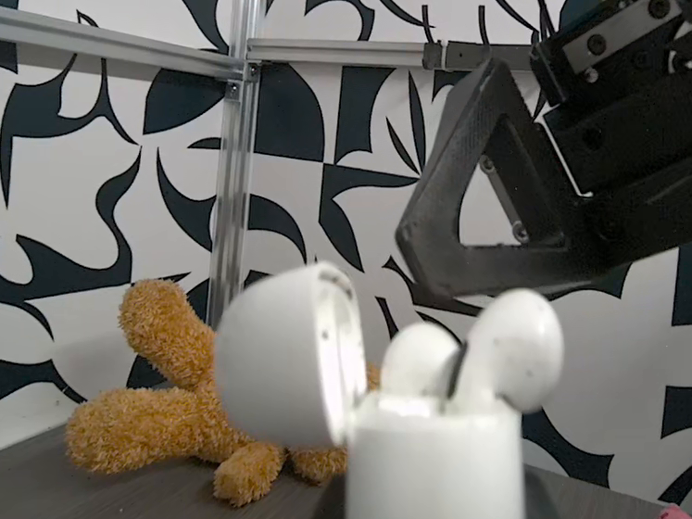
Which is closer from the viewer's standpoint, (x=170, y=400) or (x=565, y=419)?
(x=170, y=400)

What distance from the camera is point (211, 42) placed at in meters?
0.91

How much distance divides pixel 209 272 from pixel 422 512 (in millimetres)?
959

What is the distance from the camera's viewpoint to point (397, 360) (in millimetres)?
85

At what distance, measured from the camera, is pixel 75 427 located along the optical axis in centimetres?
62.5

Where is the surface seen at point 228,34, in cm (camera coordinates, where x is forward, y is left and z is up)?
(93.2, 17.4, 32.1)

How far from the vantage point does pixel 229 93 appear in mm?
956

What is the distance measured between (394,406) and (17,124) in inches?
29.23

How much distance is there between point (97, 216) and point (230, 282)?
0.25 m

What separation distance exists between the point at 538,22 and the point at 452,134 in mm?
668

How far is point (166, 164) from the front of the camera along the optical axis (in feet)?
2.92

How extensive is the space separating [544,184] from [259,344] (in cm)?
11.2

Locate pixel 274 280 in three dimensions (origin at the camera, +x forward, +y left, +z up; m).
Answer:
(0.086, 0.009, -0.002)

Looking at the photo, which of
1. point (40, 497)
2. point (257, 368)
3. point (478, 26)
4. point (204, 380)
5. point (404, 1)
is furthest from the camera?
point (404, 1)

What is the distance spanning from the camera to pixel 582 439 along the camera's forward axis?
0.76 meters

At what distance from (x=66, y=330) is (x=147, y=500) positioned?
0.871 feet

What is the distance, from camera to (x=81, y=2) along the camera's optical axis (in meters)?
0.73

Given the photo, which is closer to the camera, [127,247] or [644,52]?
[644,52]

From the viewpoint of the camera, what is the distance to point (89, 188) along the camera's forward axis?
0.80 meters

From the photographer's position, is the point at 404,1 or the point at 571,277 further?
the point at 404,1

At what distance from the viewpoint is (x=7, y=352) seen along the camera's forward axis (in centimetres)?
75.6

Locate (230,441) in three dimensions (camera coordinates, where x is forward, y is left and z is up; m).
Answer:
(0.672, 0.109, -0.163)

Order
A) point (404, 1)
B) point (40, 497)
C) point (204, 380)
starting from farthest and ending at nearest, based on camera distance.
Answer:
point (404, 1) > point (204, 380) > point (40, 497)
